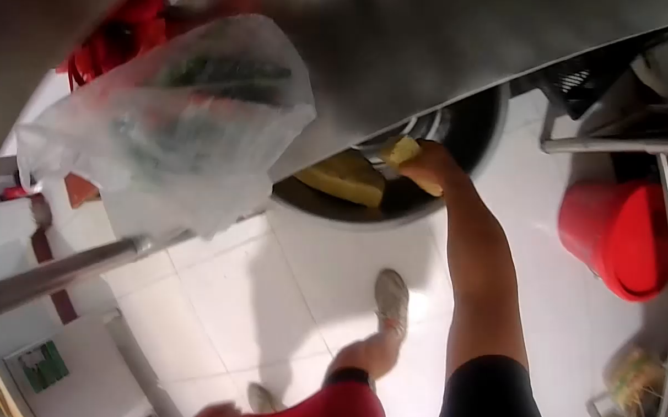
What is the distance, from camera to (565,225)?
0.897 meters

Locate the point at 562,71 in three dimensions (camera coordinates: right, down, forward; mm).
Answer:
(634, -386, 724)

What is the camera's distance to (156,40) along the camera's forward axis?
0.431 m

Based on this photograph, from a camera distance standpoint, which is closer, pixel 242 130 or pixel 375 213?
pixel 242 130

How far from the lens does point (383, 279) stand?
1.071m

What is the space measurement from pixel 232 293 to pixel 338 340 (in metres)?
0.439

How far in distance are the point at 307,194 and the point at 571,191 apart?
81.8 centimetres

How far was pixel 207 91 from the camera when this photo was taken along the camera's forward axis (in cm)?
33.7

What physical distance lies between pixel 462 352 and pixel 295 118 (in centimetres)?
29.9

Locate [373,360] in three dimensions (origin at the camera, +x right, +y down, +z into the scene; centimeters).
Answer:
(8.7, 32.4, 66.9)

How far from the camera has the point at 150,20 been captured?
1.426 ft

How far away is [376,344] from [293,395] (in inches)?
28.92

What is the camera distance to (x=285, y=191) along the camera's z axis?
34.54 inches

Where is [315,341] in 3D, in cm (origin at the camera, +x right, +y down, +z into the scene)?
(-6.7, 49.6, 119.8)

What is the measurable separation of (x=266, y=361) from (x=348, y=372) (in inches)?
30.09

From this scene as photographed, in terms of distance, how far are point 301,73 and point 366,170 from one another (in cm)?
45.2

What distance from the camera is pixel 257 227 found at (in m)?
1.151

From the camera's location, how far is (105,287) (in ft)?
4.572

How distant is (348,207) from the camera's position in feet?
2.718
